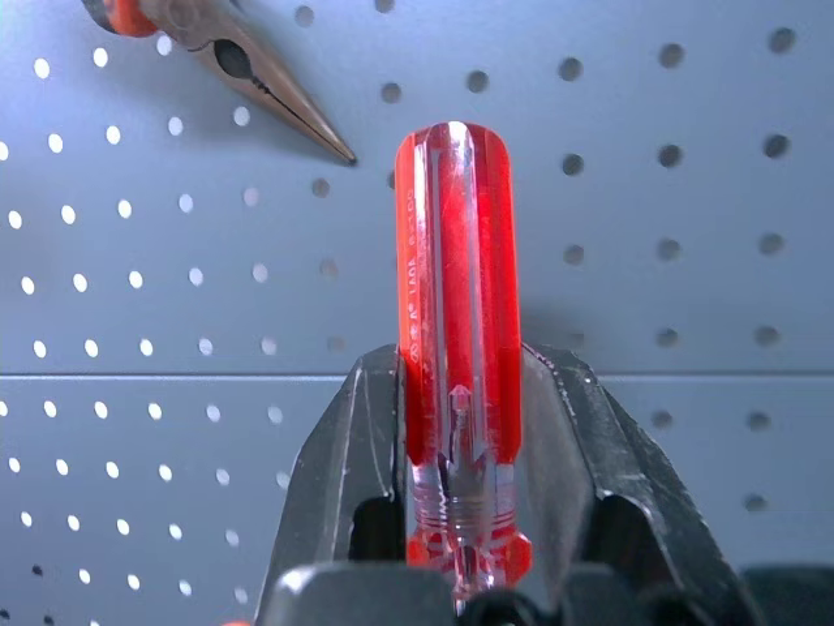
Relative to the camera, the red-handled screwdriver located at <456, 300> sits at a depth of 9.3 cm.
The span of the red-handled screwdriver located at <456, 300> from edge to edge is 2.1 cm.
